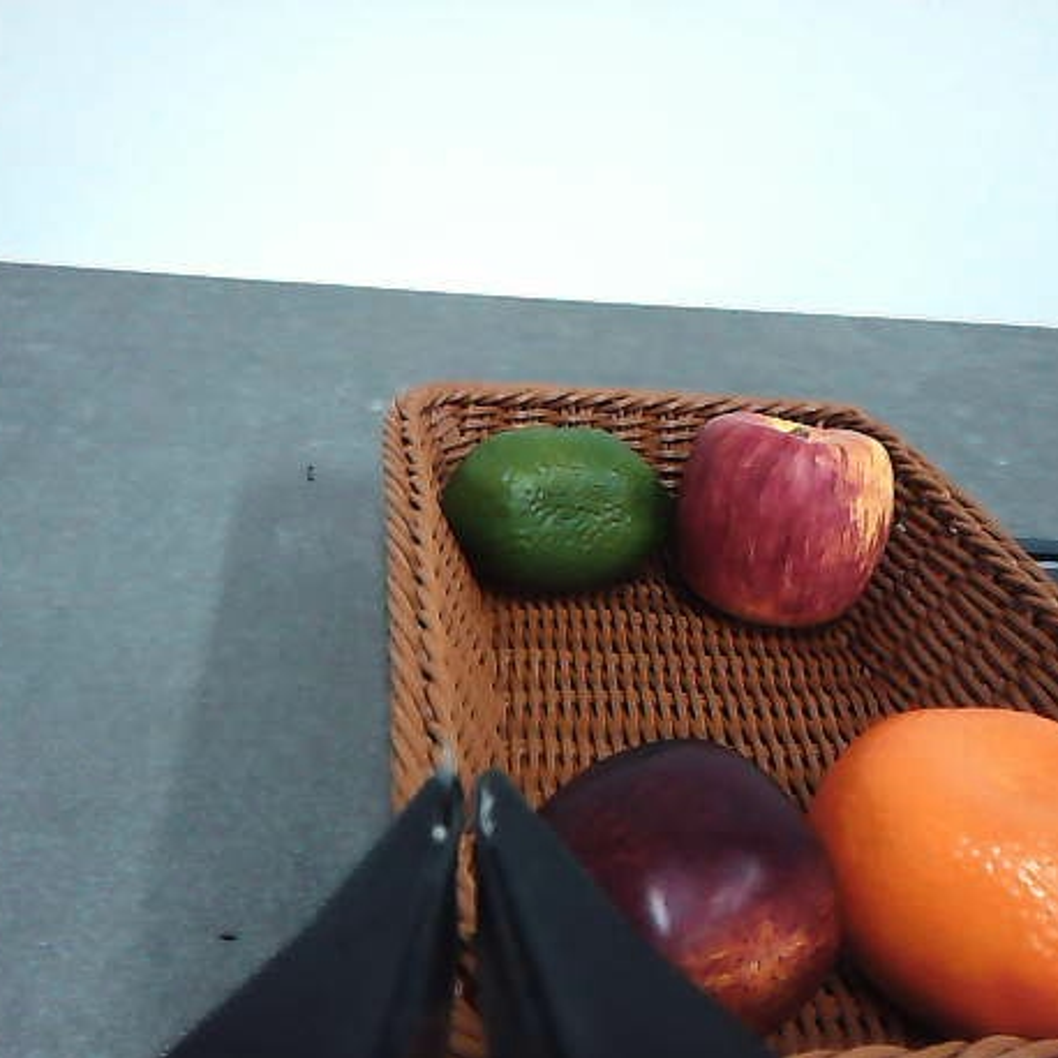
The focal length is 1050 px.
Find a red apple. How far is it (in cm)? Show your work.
Position in the image: (786, 502)
Endpoints: (679, 503), (886, 541)
Size in pixels = sqrt((886 - 679)**2 + (541 - 503)**2) = 210 px
Real size ~ 6.8 cm
Distance from the camera = focal length * real size / size in pixels = 1050 * 6.8 / 210 = 34.0 cm
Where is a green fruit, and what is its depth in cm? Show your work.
Position in the image: (550, 507)
Endpoints: (556, 428), (556, 590)
Size in pixels = 590 - 428 = 162 px
Real size ~ 5.7 cm
Distance from the camera = focal length * real size / size in pixels = 1050 * 5.7 / 162 = 36.9 cm
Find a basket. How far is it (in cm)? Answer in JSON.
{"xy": [534, 687], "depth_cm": 33.2}
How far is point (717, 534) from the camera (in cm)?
35.0
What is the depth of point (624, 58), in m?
0.66
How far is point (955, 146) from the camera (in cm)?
70.7
